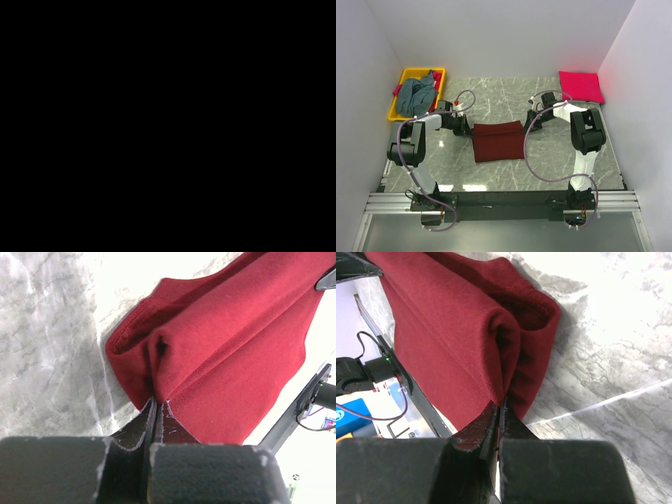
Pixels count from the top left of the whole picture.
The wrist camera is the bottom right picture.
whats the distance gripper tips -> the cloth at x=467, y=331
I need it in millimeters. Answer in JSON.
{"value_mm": 55}
